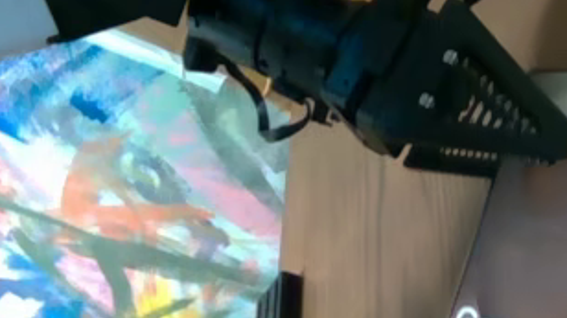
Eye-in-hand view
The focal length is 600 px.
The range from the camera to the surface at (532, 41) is 35.4 cm.
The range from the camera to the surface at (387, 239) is 44.4 cm.
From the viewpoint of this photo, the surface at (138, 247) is 116.8 cm away.
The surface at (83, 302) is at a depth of 130.4 cm.
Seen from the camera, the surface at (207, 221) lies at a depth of 109.8 cm.
